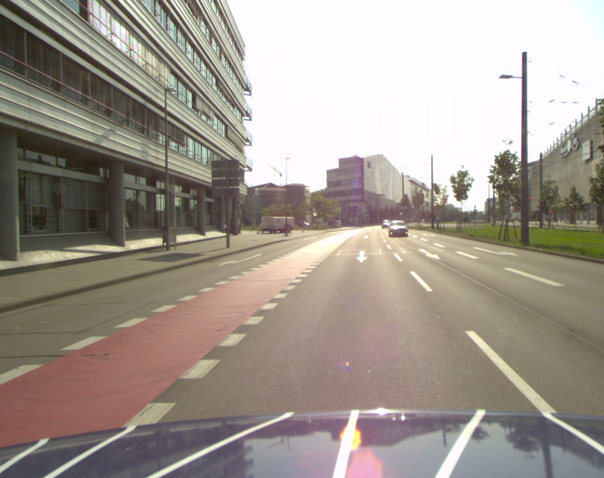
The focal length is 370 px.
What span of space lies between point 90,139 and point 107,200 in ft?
13.0

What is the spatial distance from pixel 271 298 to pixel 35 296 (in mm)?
5594

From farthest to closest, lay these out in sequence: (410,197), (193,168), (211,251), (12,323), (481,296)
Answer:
(410,197) > (193,168) > (211,251) > (12,323) > (481,296)

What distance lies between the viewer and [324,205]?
67.3m

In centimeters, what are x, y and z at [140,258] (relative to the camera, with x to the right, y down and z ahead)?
(-710, 83, 1835)

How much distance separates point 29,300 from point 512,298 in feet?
34.4

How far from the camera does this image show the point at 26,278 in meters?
12.7

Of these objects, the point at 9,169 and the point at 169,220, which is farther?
the point at 169,220

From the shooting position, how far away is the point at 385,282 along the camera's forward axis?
32.1 ft

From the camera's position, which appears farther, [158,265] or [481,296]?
[158,265]

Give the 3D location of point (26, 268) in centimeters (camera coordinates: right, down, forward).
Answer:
(-827, 87, 1291)

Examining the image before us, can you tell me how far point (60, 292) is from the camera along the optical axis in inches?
405

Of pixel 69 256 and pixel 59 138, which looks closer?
pixel 59 138

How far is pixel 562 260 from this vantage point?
1191 cm

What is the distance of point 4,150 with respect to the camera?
1229 centimetres

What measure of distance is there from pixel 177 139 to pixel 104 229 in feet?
26.3

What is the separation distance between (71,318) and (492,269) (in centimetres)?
1067

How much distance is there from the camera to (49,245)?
14725 mm

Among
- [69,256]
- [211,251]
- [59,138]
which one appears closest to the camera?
[59,138]

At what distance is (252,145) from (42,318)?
43.1m

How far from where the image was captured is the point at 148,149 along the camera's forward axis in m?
19.8

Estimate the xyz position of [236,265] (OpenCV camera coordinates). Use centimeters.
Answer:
(-253, 106, 1596)

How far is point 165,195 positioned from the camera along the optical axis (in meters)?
24.3
